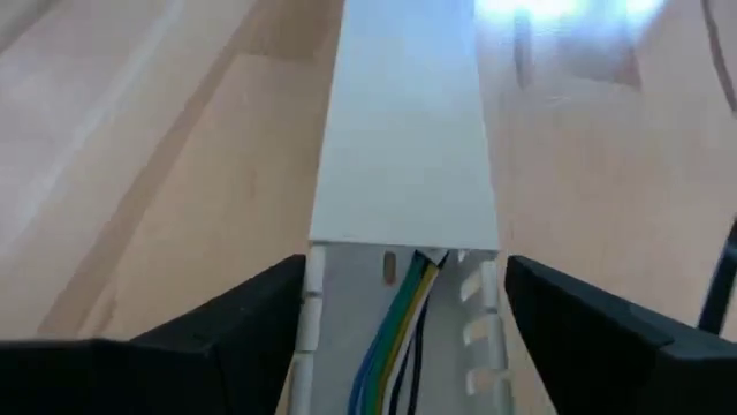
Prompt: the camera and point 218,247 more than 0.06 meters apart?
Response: yes

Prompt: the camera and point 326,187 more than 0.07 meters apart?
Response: yes

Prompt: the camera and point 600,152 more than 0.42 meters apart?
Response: no

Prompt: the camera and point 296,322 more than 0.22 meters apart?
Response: no

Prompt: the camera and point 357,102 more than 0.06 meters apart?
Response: yes

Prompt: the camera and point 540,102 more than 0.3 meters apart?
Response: no

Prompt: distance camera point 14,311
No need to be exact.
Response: Point 14,311 lies at roughly 0.14 meters from the camera.

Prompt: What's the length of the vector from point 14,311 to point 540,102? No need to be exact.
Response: The direct distance between point 14,311 and point 540,102 works out to 0.24 meters.

